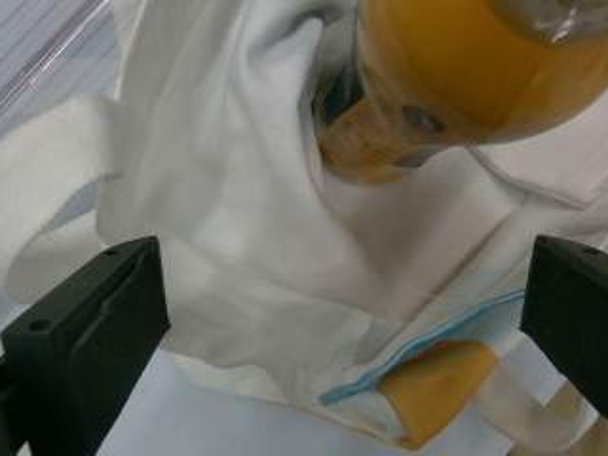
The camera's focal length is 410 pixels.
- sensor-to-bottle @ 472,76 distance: 7.9 cm
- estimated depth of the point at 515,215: 20.1 cm
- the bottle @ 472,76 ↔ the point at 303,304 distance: 10.5 cm
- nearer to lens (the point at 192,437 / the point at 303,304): the point at 303,304
